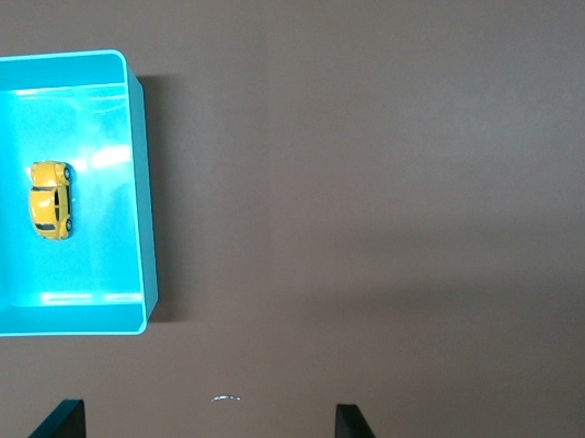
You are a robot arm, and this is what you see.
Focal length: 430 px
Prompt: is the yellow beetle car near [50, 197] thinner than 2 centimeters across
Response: No.

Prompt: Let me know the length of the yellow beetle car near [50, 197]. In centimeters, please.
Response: 10.3 centimeters.

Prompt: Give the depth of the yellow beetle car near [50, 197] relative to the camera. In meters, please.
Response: 0.548 meters.

